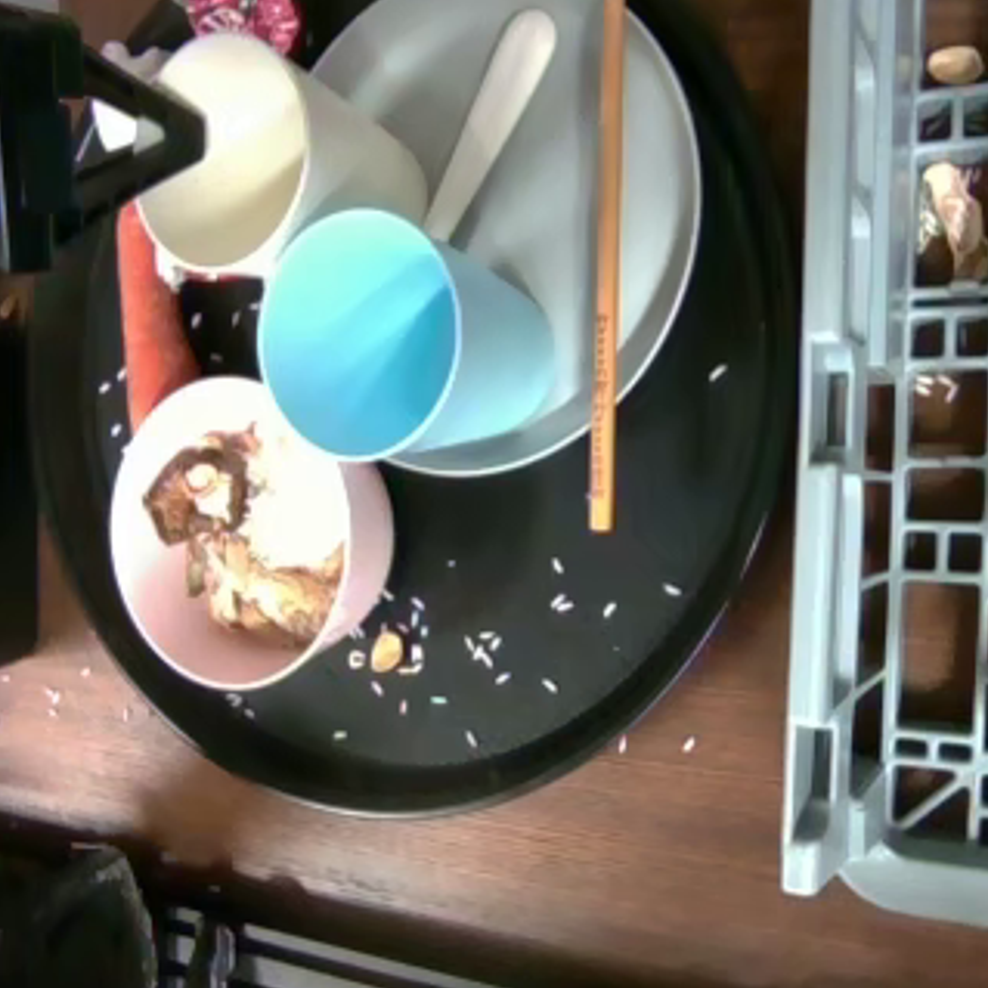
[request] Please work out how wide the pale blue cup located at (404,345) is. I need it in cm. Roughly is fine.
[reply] Approx. 10 cm.
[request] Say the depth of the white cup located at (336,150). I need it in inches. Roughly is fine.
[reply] Approx. 13 in.
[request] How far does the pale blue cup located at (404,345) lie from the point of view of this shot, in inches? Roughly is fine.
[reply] Approx. 14 in.
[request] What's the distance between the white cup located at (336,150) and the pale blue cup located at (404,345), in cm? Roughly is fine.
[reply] Approx. 7 cm.
